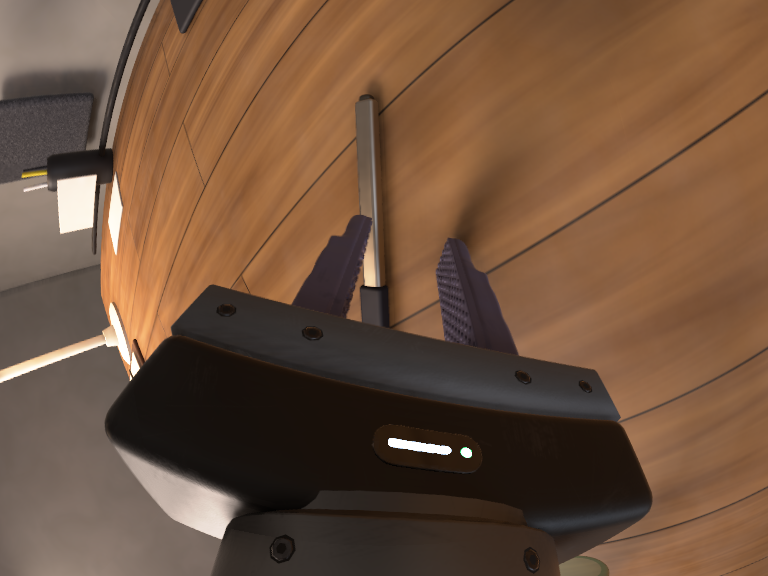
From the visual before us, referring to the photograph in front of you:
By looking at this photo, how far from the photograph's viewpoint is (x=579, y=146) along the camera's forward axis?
0.133 m

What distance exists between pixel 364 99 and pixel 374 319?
144mm

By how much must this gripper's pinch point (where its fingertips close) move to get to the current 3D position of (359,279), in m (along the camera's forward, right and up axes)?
(0.048, -0.029, -0.018)

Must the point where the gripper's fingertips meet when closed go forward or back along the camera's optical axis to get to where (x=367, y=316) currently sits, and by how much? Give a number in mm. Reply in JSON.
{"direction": "forward", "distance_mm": 36}

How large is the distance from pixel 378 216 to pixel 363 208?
0.011m

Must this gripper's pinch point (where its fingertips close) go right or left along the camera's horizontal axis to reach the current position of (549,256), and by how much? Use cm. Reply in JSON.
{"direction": "right", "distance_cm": 7.5}

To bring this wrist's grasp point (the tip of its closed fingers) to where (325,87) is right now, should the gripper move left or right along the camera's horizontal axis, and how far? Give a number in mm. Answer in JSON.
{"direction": "left", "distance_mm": 55}

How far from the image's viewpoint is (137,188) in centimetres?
49.8

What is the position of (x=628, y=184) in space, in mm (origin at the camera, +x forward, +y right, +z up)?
(124, 120, 51)

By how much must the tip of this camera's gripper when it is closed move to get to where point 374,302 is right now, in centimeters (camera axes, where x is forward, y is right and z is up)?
(3.0, -1.8, -3.3)

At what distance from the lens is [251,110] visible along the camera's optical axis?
0.258 metres

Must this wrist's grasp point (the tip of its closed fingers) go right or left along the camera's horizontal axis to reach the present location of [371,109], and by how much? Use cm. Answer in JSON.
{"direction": "left", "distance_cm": 2.0}

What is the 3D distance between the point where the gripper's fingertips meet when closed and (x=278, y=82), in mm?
189

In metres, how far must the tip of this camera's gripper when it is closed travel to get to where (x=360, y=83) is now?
0.118

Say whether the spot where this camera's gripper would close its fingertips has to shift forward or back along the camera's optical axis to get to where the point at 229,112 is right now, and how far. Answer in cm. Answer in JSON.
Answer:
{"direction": "forward", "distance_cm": 9.4}

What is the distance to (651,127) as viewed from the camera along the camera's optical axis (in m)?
0.109

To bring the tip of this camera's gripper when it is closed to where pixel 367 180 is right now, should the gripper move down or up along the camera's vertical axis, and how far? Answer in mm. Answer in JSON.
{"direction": "up", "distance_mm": 43}

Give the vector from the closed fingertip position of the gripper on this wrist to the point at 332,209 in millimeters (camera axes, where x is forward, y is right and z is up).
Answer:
(46, -49, 33)

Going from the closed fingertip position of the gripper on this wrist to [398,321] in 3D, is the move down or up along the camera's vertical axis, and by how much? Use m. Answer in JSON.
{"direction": "down", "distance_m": 0.046}
